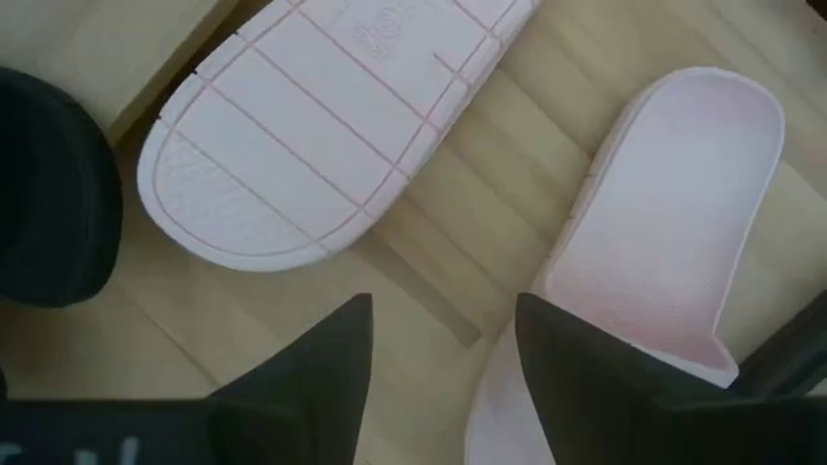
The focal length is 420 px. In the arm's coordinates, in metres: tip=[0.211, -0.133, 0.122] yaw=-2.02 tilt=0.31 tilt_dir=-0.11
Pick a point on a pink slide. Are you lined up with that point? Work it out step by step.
Pink slide: at (303, 124)
Where the gripper would land: (452, 249)
Gap right in the image: about -0.065 m
Gap up in the image: about 0.062 m
Image right, in the arm's axes = (cos(yaw), sin(yaw)) = (cos(-2.02), sin(-2.02)) = (-0.434, -0.901)
Image up, in the arm's axes = (-sin(yaw), cos(yaw)) = (0.901, -0.434)
Move = gap right * image right + gap up * image up = -0.065 * (-0.434, -0.901) + 0.062 * (0.901, -0.434) = (0.084, 0.032) m
Goal = tip + move = (0.211, -0.133) + (0.084, 0.032) = (0.295, -0.101) m
Length of the move = sqrt(0.084^2 + 0.032^2) = 0.090 m
Lined up (within 0.02 m)? 0.090 >= 0.02, so no
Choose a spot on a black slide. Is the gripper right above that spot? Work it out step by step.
Black slide: at (61, 206)
Where the gripper would land: (452, 249)
Gap right in the image: about -0.176 m
Gap up in the image: about 0.025 m
Image right, in the arm's axes = (cos(yaw), sin(yaw)) = (cos(-2.02), sin(-2.02)) = (-0.434, -0.901)
Image up, in the arm's axes = (-sin(yaw), cos(yaw)) = (0.901, -0.434)
Move = gap right * image right + gap up * image up = -0.176 * (-0.434, -0.901) + 0.025 * (0.901, -0.434) = (0.099, 0.148) m
Goal = tip + move = (0.211, -0.133) + (0.099, 0.148) = (0.310, 0.015) m
Length of the move = sqrt(0.099^2 + 0.148^2) = 0.178 m
Lined up (within 0.02 m)? 0.178 >= 0.02, so no
